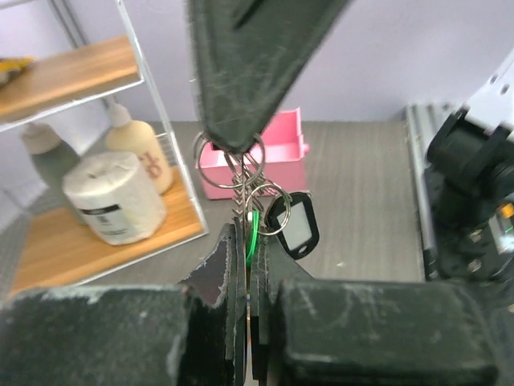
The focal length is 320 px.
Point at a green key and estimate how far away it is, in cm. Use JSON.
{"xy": [254, 226], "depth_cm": 12.4}
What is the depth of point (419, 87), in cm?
62.9
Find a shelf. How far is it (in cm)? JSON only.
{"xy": [97, 242], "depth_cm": 49.3}
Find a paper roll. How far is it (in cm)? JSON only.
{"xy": [113, 197], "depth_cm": 41.4}
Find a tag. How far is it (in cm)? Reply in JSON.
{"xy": [293, 227], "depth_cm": 15.2}
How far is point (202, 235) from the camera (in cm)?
48.2
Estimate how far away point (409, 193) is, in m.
0.481
